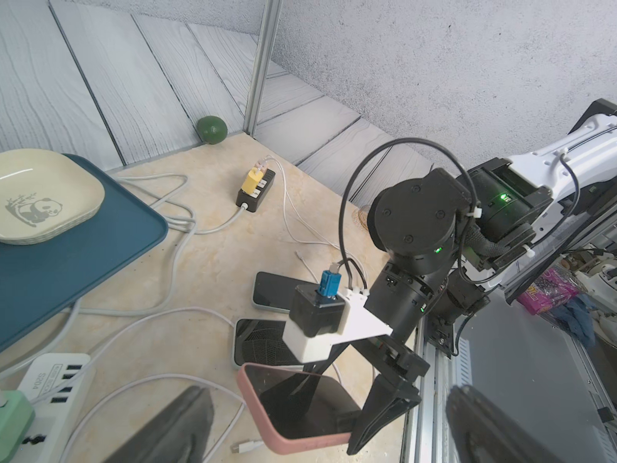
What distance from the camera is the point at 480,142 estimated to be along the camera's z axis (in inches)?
26.45

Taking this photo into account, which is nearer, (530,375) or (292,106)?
(530,375)

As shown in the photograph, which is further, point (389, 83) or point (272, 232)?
point (389, 83)

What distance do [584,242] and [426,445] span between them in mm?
651

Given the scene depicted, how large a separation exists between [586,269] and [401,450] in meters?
1.205

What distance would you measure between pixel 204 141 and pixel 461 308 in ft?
2.435

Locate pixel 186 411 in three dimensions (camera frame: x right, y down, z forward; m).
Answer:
(-0.036, 0.049, 0.075)

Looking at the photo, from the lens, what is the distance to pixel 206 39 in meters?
0.608

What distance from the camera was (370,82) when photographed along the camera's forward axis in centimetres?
71.3

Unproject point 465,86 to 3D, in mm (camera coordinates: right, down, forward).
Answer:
(386, -333, 633)

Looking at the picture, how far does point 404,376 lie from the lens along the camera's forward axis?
0.212m

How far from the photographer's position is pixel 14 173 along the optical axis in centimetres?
39.3

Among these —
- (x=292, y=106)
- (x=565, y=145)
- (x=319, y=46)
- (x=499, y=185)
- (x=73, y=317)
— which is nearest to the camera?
(x=499, y=185)

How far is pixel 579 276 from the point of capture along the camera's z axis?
3.334ft

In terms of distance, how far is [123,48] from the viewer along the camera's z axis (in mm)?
480

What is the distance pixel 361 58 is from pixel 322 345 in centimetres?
73.3

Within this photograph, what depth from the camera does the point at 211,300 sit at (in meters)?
0.419
